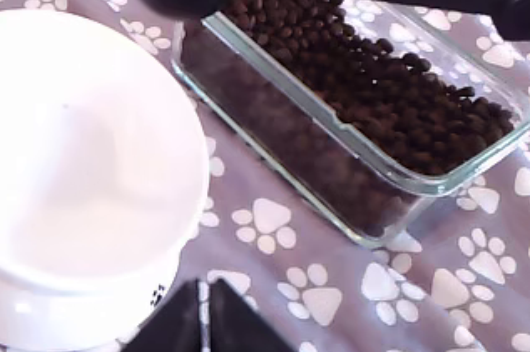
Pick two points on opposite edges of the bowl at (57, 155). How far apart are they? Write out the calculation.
Real size ≈ 15.0 cm
Opposite edges: (28, 10), (92, 346)
Size in the image = √((92 - 28)² + (346 - 10)²) = 342 px
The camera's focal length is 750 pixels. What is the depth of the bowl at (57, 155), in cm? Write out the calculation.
Depth = focal length · real size / size in the image = 750 · 15.0 / 342 = 32.9 cm
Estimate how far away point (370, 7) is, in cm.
54.2
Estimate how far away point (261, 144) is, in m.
0.41
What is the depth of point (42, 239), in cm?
30.8
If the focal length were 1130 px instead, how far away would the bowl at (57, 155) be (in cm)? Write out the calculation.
Depth = focal length · real size / size in the image = 1130 · 15.0 / 342 = 49.6 cm
